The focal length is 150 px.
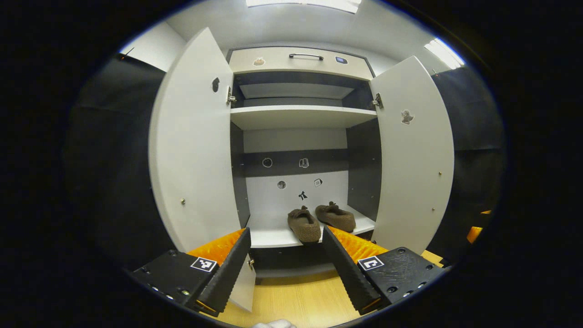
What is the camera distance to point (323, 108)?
38.7 cm

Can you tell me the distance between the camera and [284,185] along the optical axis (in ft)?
2.18

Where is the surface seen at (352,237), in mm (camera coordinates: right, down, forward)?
(58, 75, 111)

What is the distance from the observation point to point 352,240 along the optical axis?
0.10 meters

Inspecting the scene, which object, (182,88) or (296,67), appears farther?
(296,67)

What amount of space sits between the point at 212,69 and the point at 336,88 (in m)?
0.48

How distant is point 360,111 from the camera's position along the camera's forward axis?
392mm

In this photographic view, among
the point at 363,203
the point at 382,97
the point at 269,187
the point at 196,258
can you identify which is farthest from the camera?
the point at 269,187

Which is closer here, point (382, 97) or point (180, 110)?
point (180, 110)

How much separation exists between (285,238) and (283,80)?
24.35 inches

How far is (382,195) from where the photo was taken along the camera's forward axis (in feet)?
1.28

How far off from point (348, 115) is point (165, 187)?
20.09 inches

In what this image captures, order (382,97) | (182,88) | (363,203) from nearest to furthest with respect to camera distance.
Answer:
(182,88)
(382,97)
(363,203)

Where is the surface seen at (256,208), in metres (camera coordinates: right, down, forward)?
(-0.153, 0.225, 0.639)

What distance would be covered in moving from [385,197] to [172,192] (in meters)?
0.51

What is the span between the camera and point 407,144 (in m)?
0.28

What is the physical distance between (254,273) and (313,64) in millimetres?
866

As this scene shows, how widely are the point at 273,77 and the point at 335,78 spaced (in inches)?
8.72

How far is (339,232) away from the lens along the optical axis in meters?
0.13

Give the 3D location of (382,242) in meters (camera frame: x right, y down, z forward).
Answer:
(0.305, 0.285, 0.344)

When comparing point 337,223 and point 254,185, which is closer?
point 337,223

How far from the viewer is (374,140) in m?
0.45

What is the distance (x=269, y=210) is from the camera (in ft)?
2.14
